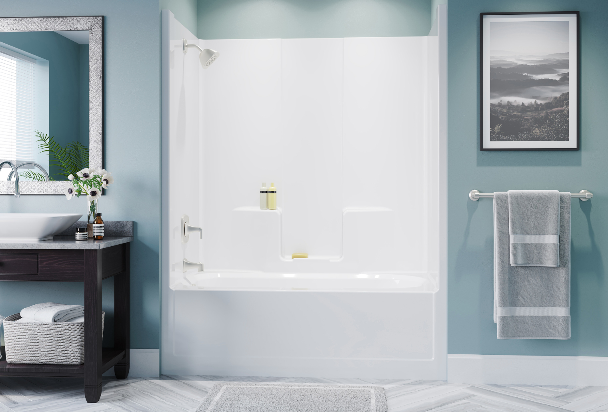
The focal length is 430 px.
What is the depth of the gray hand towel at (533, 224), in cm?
203.1
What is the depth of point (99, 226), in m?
2.037
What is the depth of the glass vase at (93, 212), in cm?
210.5
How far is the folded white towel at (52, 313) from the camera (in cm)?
198.7
